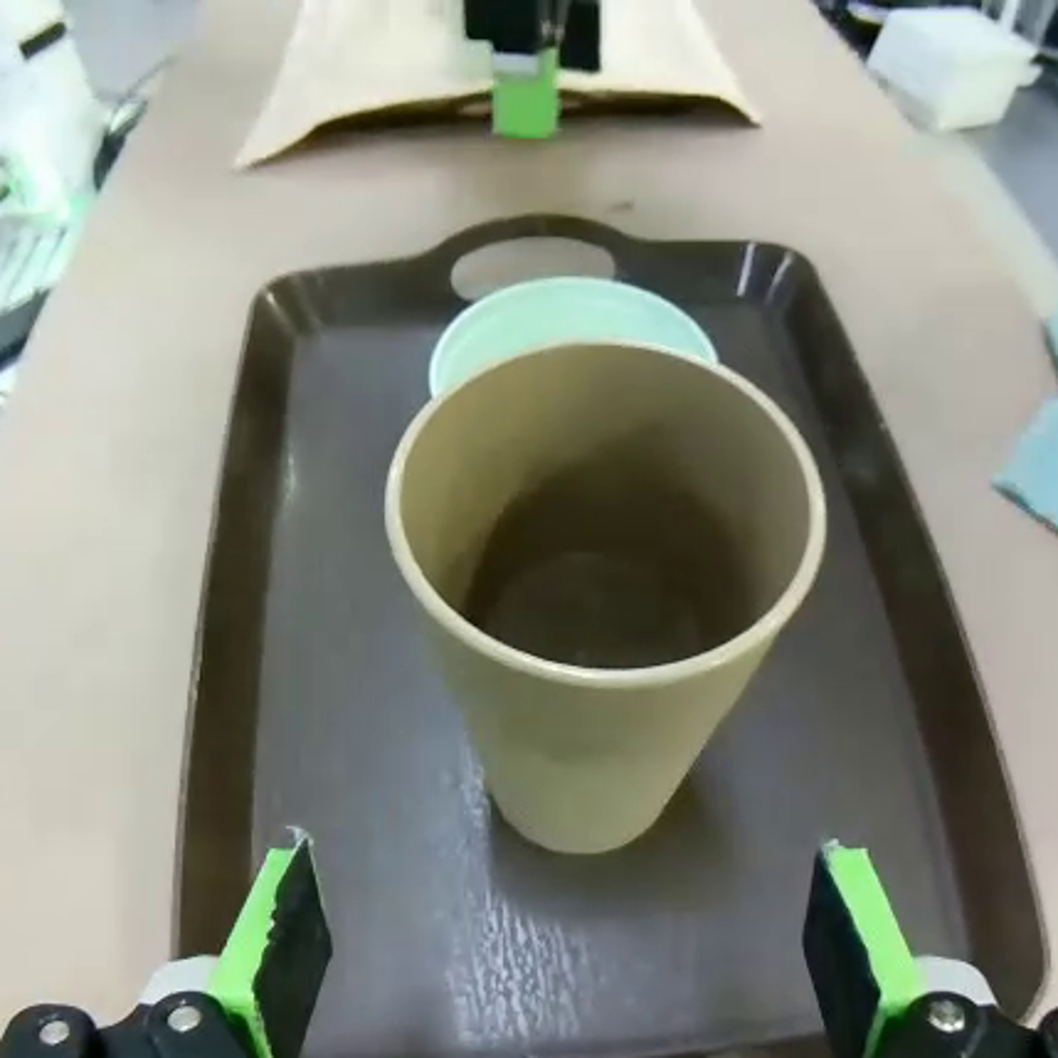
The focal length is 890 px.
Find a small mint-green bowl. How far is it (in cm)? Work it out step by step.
Position in the image: (533, 314)
Opposite edges: (436, 344), (683, 313)
Size in the image = √((683 - 436)² + (344 - 313)²) = 249 px
Real size ≈ 10.3 cm
Depth = focal length × real size / size in the image = 890 × 10.3 / 249 = 36.8 cm
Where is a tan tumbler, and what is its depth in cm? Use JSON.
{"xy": [605, 506], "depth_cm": 24.0}
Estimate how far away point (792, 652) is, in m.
0.334
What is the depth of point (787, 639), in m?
0.337
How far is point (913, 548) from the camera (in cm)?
33.7
